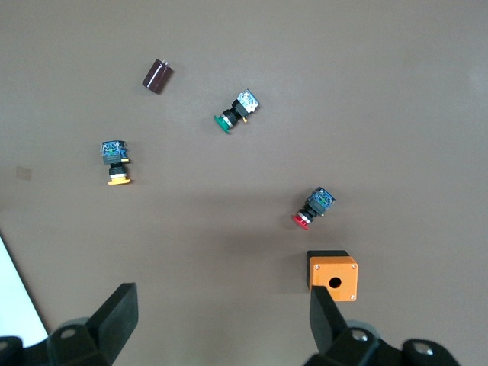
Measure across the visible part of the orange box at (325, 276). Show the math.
Real size ≈ 8.8 cm
Edge pixels: (306, 276), (357, 276)
Size in the image = 357 − 306 = 51 px
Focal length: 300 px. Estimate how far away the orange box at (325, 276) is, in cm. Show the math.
Depth = focal length × real size / size in the image = 300 × 8.8 / 51 = 51.8 cm
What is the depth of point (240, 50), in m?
0.515
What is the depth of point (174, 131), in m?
0.540
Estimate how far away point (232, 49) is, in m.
0.515
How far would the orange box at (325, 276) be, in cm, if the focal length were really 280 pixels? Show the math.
Depth = focal length × real size / size in the image = 280 × 8.8 / 51 = 48.3 cm
